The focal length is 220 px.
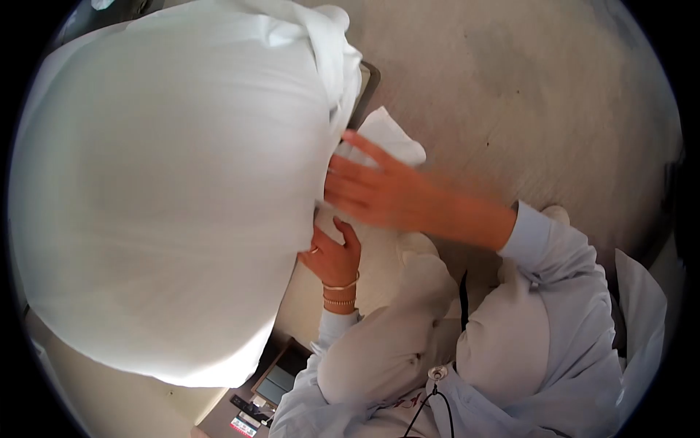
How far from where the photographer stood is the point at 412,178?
0.21m

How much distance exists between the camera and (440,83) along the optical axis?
37.2 cm

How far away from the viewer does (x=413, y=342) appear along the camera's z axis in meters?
0.30

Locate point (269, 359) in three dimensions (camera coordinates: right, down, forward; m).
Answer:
(-0.535, 0.944, 1.169)

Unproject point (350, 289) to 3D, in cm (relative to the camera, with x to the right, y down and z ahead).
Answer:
(-0.1, 12.5, 36.0)

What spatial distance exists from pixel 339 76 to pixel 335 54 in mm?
20

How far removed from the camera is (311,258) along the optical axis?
30.6 centimetres

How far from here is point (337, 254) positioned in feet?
1.00

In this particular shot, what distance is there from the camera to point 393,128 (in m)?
0.25

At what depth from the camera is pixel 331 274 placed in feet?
1.04

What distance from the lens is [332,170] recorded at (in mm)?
213

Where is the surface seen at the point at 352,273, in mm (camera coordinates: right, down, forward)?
(2, 91, 342)

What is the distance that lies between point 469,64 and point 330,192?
38.8 centimetres

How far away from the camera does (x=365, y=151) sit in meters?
0.20
